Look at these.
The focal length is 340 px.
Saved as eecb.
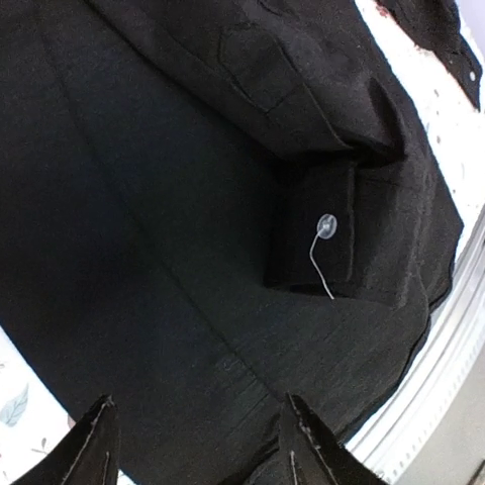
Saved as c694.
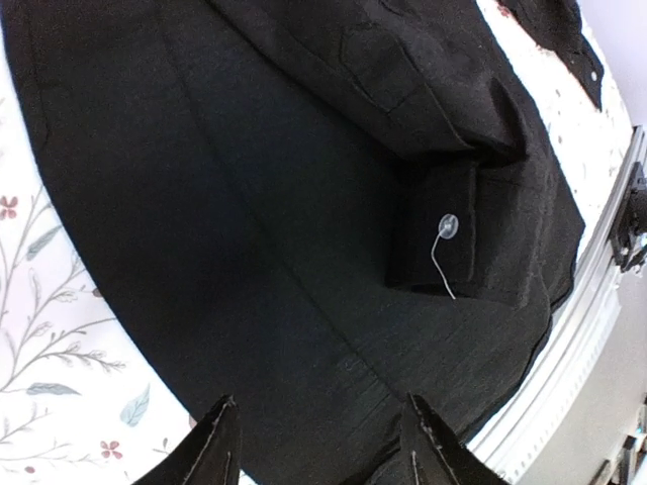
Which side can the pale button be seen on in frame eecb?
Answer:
right
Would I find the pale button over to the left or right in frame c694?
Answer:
right
